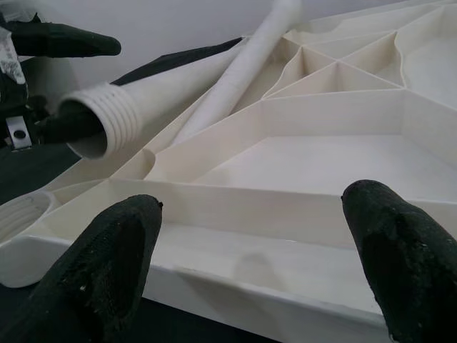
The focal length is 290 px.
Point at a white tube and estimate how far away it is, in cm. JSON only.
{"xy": [226, 93], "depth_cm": 27.0}
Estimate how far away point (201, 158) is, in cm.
21.8
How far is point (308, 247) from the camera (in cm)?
15.2
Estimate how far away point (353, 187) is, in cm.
9.5
